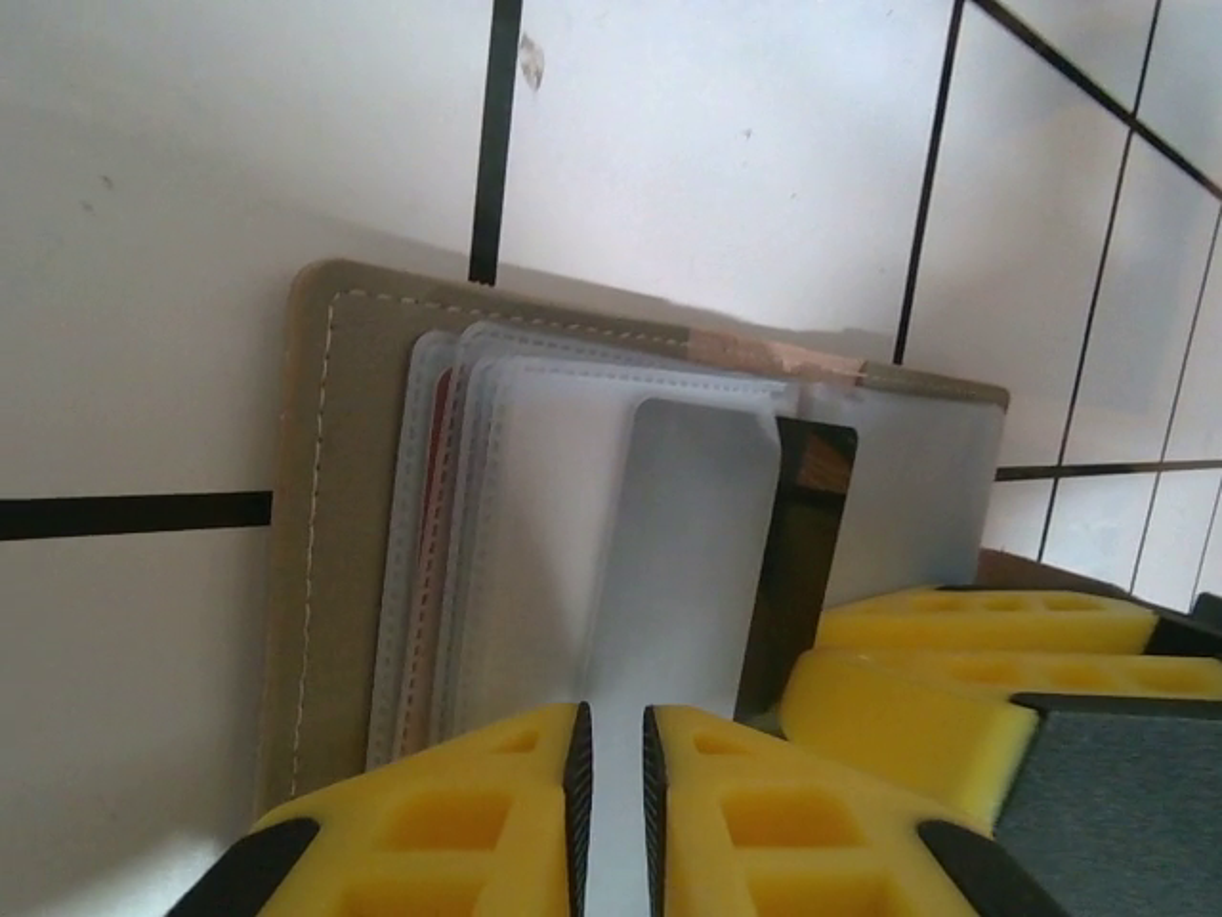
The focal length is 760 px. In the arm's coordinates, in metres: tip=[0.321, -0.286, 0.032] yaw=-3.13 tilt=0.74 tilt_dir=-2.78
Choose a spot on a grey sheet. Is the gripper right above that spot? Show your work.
Grey sheet: pixel (697, 554)
Spot straight below the gripper: (571, 706)
Offset right in the picture ~ 0.021 m
Offset up in the picture ~ 0.017 m
Picture right, in the arm's axes = (cos(yaw), sin(yaw)) = (cos(-3.13), sin(-3.13)) = (-1.000, -0.012)
Picture up, in the arm's axes = (-sin(yaw), cos(yaw)) = (0.012, -1.000)
Move = offset right * picture right + offset up * picture up = 0.021 * (-1.000, -0.012) + 0.017 * (0.012, -1.000) = (-0.021, -0.017) m
Target = tip + move = (0.321, -0.286) + (-0.021, -0.017) = (0.300, -0.303) m
Length of the move = sqrt((-0.021)**2 + (-0.017)**2) = 0.027 m
Lined up (within 0.02 m)? 0.027 >= 0.02, so no
